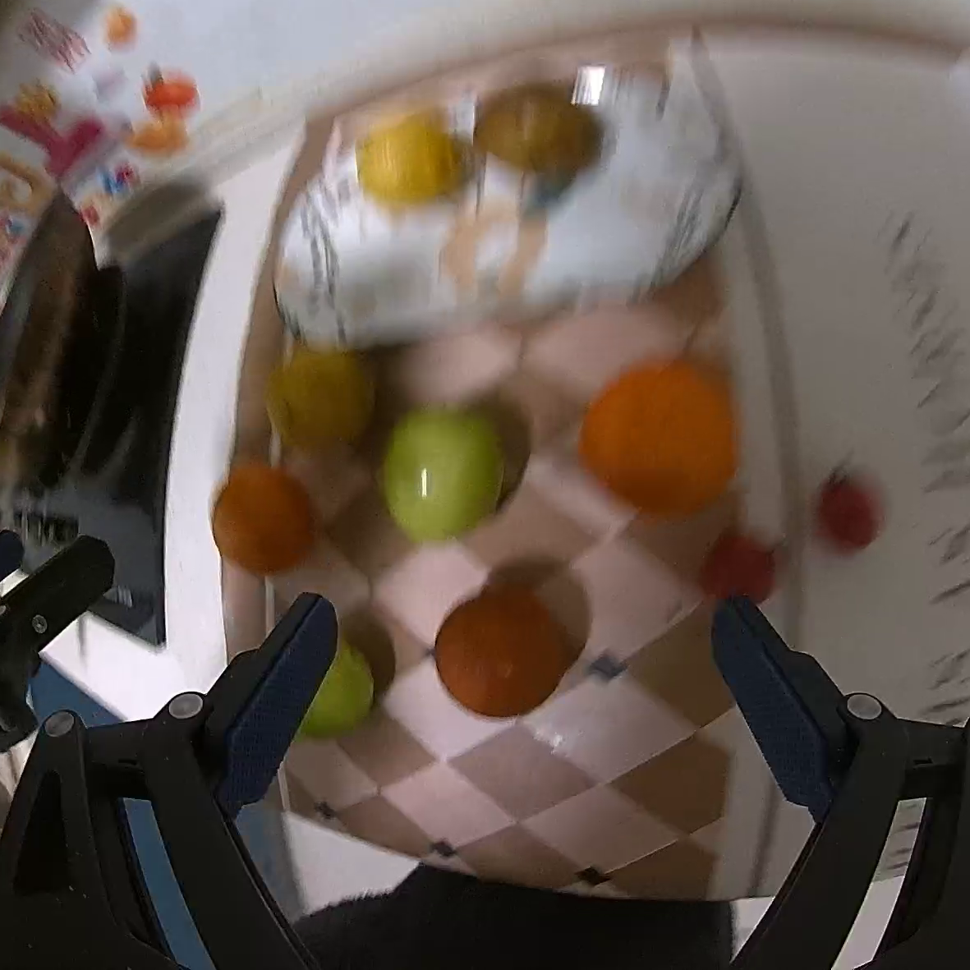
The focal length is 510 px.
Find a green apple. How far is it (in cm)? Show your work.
Location: (441, 478)
Endpoints: (442, 408), (442, 540)
Span in pixels = 540 − 408 = 132 px
Physical span ≈ 5.6 cm
Depth = focal length × physical span ÷ span in pixels = 510 × 5.6 ÷ 132 = 21.6 cm
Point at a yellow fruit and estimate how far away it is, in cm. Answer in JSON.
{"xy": [322, 393], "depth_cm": 22.7}
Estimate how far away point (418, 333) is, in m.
0.253
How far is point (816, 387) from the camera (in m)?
0.202
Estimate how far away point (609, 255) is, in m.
0.236
